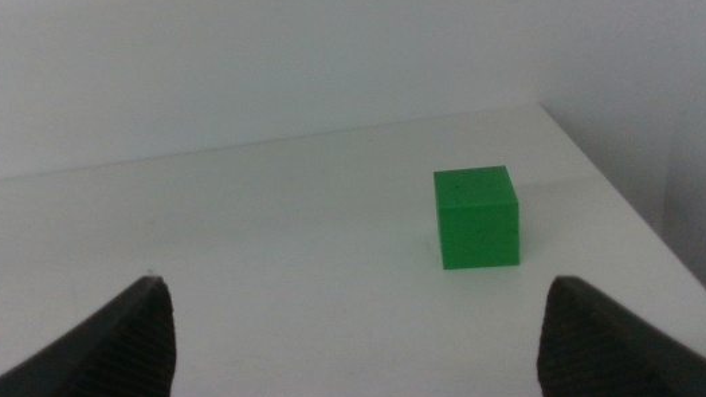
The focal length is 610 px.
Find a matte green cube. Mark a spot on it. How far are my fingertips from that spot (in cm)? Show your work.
Where the fingertips would meet: pixel (359, 321), depth ≈ 11.9 cm
Matte green cube: pixel (475, 193), depth ≈ 39.5 cm
Ahead = object depth - fingertip depth = 39.5 - 11.9 = 27.6 cm
Right of the fingertips ≈ 9.1 cm
Down from the fingertips ≈ -1.0 cm
Total distance = √(ahead² + right² + down²) = √(27.6² + 9.1² + (-1.0)²) = 29.1 cm
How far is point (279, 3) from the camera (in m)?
0.591
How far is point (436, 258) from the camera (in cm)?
42.6
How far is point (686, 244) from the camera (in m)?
0.658
